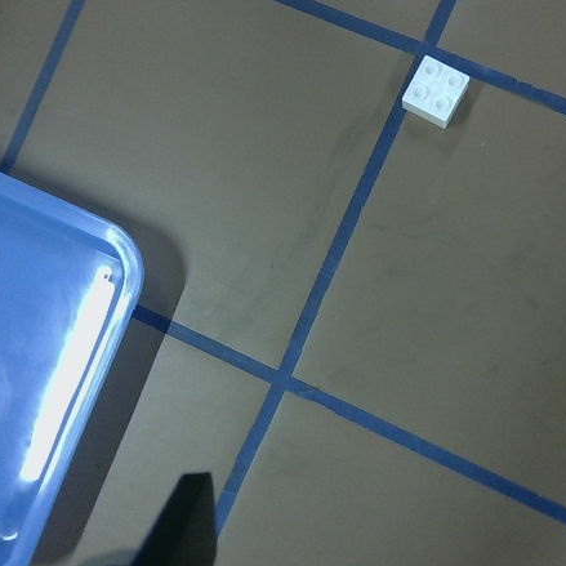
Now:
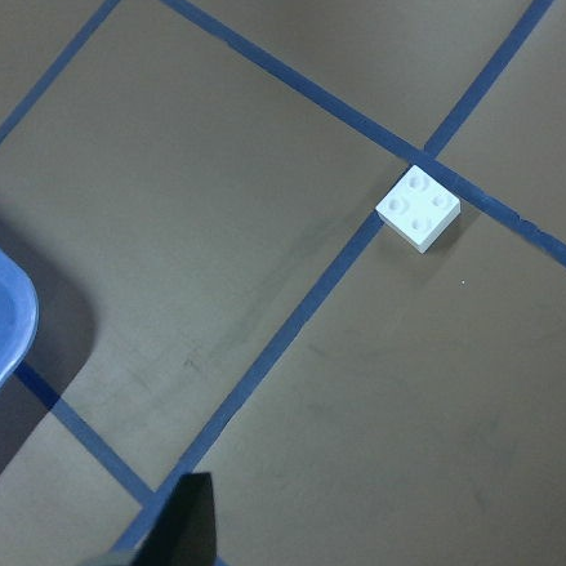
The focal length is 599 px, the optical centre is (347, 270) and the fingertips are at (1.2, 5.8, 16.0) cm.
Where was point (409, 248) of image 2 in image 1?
[432, 127]
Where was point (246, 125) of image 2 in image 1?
[262, 51]
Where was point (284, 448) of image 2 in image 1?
[372, 308]
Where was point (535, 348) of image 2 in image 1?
[550, 182]
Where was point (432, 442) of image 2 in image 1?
[487, 273]
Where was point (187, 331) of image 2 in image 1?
[264, 240]
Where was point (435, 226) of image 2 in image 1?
[455, 102]
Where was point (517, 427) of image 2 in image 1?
[549, 244]
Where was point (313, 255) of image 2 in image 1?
[354, 152]
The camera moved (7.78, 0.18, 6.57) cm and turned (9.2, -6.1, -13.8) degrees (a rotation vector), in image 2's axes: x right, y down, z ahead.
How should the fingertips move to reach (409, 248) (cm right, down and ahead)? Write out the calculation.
Match in image 1: (432, 127)
Lens distortion: small
With the camera's turn undone = (432, 127) rotated by (-9.2, 6.1, 13.8) degrees = (516, 255)
Disparity in x = 516 − 409 = 107 px
Pixels from centre = 516 − 347 = 169 px
Depth = (focal length × move right − pixels from centre × move ahead) / disparity = (599 × 7.78 − 169 × 6.57) / 107 = (4660.22 − 1110.33) / 107 = 3549.89 / 107 = 33.2 cm
Right of the camera = (x − centre x) × depth / focal length = (409 − 347) × 33.2 / 599 = 3.4 cm
Down from the camera = (y − centre y) × depth / focal length = (248 − 270) × 33.2 / 599 = -1.2 cm
From the fingertips = (right, down, depth) − fingertips = (3.4, -1.2, 33.2) − (1.2, 5.8, 16.0) = (2.2, -7.0, 17.2) cm
Between the fingers? no
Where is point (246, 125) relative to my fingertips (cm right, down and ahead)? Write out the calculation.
Match in image 1: (262, 51)
Lens distortion: small
With the camera's turn undone = (262, 51) rotated by (-9.2, 6.1, 13.8) degrees = (369, 149)
Disparity in x = 369 − 246 = 123 px
Pixels from centre = 369 − 347 = 22 px
Depth = (focal length × move right − pixels from centre × move ahead) / disparity = (599 × 7.78 − 22 × 6.57) / 123 = (4660.22 − 144.54) / 123 = 4515.68 / 123 = 36.7 cm
Right of the camera = (x − centre x) × depth / focal length = (246 − 347) × 36.7 / 599 = -6.2 cm
Down from the camera = (y − centre y) × depth / focal length = (125 − 270) × 36.7 / 599 = -8.9 cm
From the fingertips = (right, down, depth) − fingertips = (-6.2, -8.9, 36.7) − (1.2, 5.8, 16.0) = (-7.4, -14.7, 20.7) cm
Between the fingers? no
